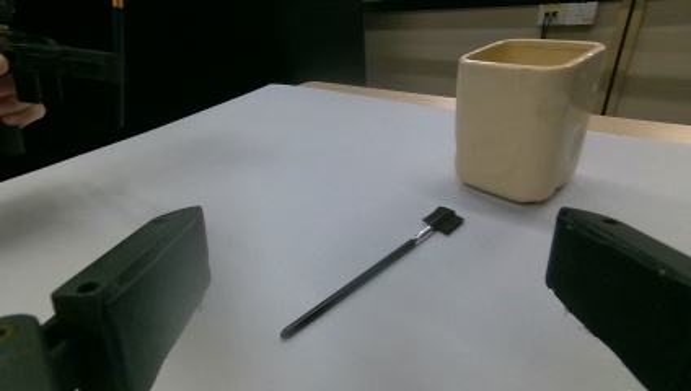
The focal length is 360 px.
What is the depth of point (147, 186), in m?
0.401
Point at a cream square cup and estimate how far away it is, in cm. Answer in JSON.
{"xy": [528, 79], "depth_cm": 23.1}
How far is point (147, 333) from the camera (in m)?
0.064
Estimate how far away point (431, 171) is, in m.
0.349
